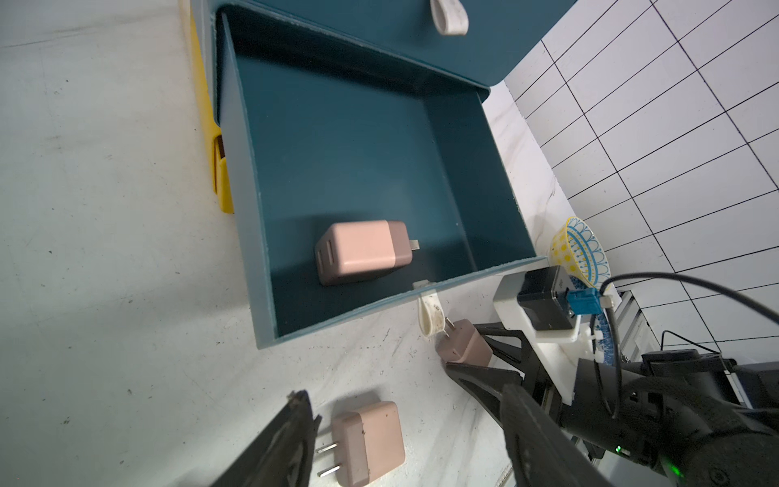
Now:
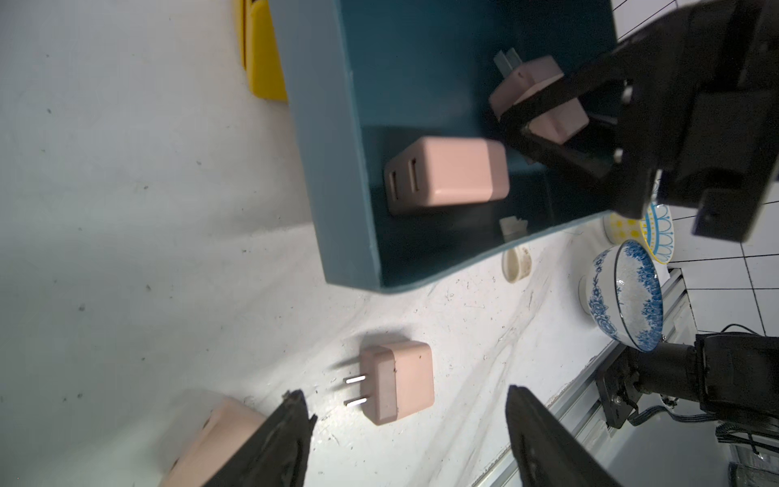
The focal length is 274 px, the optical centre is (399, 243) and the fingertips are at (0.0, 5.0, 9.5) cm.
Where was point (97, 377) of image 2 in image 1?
out of view
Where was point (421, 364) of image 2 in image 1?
[389, 422]
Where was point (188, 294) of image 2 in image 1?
[167, 390]
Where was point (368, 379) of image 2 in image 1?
[339, 446]
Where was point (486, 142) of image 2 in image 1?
[387, 222]
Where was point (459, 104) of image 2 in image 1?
[385, 191]
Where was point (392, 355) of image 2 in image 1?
[359, 418]
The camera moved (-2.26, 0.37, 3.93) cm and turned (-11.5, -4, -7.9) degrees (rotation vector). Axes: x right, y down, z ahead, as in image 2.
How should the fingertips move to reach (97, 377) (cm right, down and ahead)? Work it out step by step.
Same point in image 1: out of view, so can't triangulate
Estimated depth ≈ 12.6 cm
Right of the camera ≈ -14.0 cm
Down from the camera ≈ 5.8 cm
Offset = (right, down, depth) − fingertips = (-14.0, 5.8, 12.6) − (0.0, 5.0, 9.5) = (-14.0, 0.8, 3.1) cm
Between the fingers? no
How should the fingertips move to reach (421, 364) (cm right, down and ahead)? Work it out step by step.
Same point in image 1: (389, 422)
Lens distortion: small
Corrected for the turn = (389, 422) rotated by (11.5, 4, 7.9) degrees = (390, 350)
Disparity in x = 390 − 421 = -31 px
Pixels from centre = 390 − 399 = -9 px
Depth = (focal length × move right − pixels from centre × move ahead) / disparity = (274 × (-2.26) − (-9) × 3.93) / (-31) = (-619.24 − (-35.37)) / (-31) = -583.87 / (-31) = 18.8 cm
Right of the camera ≈ 1.5 cm
Down from the camera ≈ 7.8 cm
Offset = (right, down, depth) − fingertips = (1.5, 7.8, 18.8) − (0.0, 5.0, 9.5) = (1.5, 2.8, 9.3) cm
Between the fingers? no
